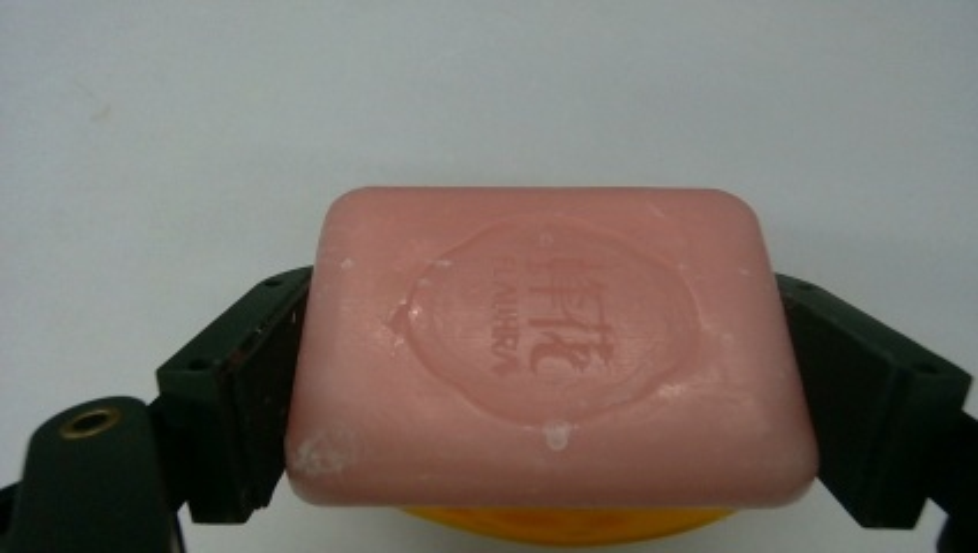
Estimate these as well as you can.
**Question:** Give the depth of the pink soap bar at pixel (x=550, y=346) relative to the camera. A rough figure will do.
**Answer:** 7 cm

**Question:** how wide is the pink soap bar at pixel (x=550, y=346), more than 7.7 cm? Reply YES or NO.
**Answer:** NO

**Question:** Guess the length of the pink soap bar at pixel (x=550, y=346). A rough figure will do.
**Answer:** 7 cm

